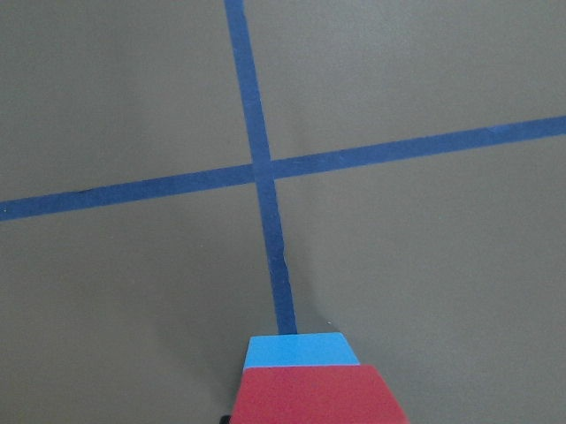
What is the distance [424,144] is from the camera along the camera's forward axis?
0.706ft

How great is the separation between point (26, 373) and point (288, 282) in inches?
5.68

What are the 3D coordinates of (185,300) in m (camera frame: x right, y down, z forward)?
(-0.051, 0.045, 0.214)

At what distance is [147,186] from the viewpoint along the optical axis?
0.702 ft

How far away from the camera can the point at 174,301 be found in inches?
8.41

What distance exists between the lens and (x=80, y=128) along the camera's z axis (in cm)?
21.4

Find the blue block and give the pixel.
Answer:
(301, 351)

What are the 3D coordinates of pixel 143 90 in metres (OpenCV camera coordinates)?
(-0.073, -0.064, 0.214)

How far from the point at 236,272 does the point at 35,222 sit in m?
0.11

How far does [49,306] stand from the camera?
0.698ft

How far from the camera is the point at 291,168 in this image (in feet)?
0.70

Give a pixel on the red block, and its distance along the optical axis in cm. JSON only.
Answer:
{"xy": [313, 395], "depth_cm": 13.5}

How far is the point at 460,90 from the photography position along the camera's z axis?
0.22 metres

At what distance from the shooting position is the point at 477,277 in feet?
0.70

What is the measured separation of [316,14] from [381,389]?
0.18 metres

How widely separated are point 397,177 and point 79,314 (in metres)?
0.18
